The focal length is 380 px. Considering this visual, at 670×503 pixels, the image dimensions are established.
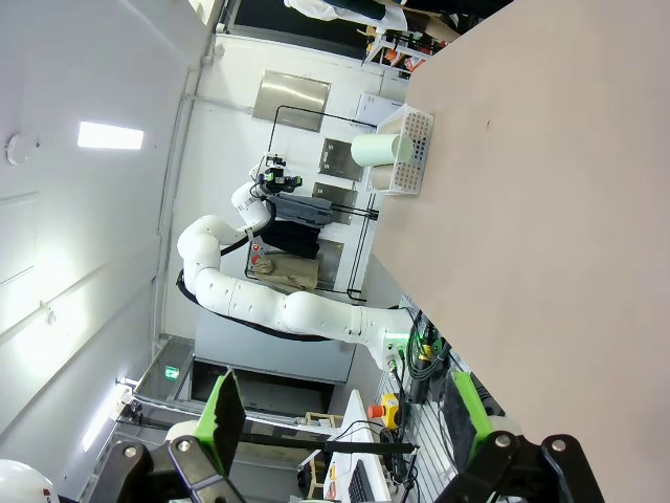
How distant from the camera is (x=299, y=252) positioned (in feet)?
13.467

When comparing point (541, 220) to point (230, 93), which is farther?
point (230, 93)

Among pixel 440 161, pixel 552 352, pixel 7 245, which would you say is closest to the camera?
pixel 552 352

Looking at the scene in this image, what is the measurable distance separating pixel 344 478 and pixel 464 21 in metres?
3.060

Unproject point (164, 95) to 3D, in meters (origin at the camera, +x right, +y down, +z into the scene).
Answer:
(-1.568, -1.546, 2.993)

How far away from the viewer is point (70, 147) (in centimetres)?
179.0

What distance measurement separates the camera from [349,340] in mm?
1046

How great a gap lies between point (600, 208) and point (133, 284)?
3649 millimetres

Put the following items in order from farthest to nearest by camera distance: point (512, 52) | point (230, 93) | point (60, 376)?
point (230, 93) → point (60, 376) → point (512, 52)

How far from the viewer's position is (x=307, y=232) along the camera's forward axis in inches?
160.06

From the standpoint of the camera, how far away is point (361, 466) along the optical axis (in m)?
1.060

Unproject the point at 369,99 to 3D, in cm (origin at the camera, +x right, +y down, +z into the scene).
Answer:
(34.3, -176.6, 377.5)

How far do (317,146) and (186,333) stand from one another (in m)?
2.673

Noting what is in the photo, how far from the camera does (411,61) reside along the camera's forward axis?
113.98 inches

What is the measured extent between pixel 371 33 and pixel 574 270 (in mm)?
3096

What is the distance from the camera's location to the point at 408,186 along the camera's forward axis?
835mm

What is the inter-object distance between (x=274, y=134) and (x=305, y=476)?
10.858ft

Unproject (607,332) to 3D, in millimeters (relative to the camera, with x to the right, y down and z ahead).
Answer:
(244, 60, 278)

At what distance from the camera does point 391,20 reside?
6.328 feet

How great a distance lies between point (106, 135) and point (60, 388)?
177.5 centimetres

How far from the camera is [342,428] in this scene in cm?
134.7

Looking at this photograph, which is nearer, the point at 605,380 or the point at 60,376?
the point at 605,380
